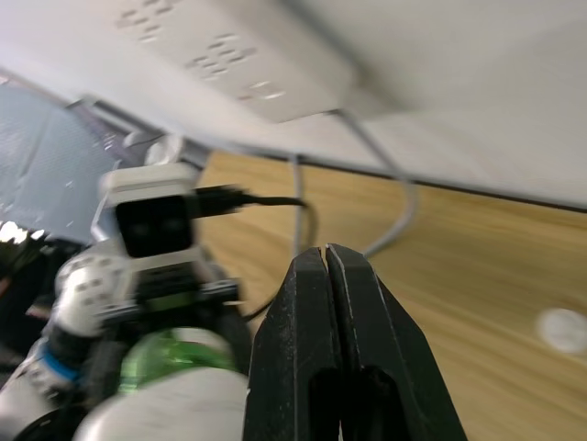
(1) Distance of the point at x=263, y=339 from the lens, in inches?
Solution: 2.6
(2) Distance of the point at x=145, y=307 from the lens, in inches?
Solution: 7.1
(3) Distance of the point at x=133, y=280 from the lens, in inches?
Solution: 7.7
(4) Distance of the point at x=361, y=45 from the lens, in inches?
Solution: 7.7
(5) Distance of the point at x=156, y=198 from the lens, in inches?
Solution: 7.1
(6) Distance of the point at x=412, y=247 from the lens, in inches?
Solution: 13.3
